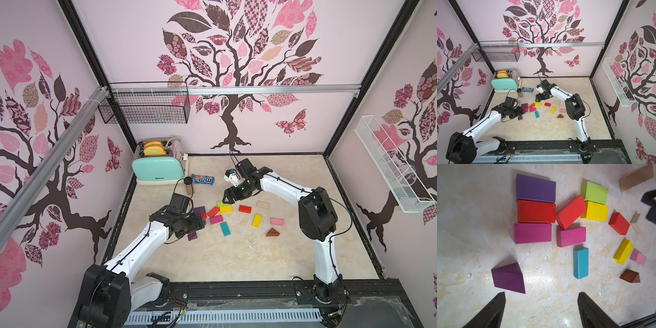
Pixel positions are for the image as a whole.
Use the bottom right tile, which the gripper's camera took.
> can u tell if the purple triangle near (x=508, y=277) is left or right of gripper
left
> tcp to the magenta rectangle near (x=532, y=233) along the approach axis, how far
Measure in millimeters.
77 millimeters
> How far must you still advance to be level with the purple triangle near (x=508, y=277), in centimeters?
3.7 centimeters
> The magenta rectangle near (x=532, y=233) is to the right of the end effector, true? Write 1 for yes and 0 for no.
0
